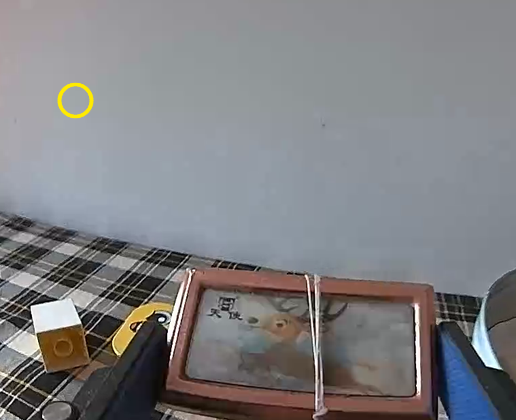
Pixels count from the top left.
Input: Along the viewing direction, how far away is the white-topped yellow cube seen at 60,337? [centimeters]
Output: 24.5 cm
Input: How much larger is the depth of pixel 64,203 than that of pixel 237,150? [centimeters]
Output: 7.7 cm
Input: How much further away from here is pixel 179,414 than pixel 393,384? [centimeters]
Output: 12.4 cm
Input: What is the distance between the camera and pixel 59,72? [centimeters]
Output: 40.3 cm
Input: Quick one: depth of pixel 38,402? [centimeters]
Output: 21.4 cm
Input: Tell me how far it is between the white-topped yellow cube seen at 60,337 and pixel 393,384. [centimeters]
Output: 22.4 cm
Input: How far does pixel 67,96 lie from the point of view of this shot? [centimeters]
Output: 40.8 cm
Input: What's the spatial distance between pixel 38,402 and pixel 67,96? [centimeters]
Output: 31.4 cm
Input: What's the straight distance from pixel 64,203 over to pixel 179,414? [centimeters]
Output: 31.3 cm
